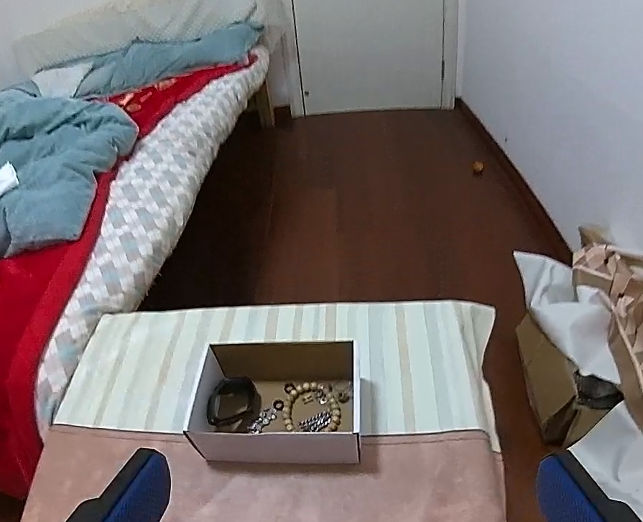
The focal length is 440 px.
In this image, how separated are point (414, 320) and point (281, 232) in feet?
3.40

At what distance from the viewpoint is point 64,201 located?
0.80m

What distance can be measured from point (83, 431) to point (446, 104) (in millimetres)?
2486

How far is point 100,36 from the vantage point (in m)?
2.00

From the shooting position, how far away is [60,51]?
79.92 inches

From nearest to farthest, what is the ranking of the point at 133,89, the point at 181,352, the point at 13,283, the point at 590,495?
the point at 590,495
the point at 181,352
the point at 13,283
the point at 133,89

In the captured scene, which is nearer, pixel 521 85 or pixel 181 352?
pixel 181 352

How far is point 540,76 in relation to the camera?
1.32m

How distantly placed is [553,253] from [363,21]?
1594mm

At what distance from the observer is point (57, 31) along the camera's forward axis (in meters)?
1.97

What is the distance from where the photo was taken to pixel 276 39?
2074 millimetres

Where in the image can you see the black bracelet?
[230,403]

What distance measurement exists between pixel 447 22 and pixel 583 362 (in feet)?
6.67

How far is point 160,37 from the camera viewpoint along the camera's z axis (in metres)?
2.03

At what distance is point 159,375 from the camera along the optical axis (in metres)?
0.57

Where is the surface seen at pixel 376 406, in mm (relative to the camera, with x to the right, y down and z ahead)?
(64, 171, 498)

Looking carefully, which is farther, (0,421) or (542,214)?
(542,214)

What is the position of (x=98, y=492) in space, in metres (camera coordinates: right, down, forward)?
(-0.277, 0.266, 0.433)

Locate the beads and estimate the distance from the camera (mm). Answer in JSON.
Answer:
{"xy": [313, 406], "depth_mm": 505}
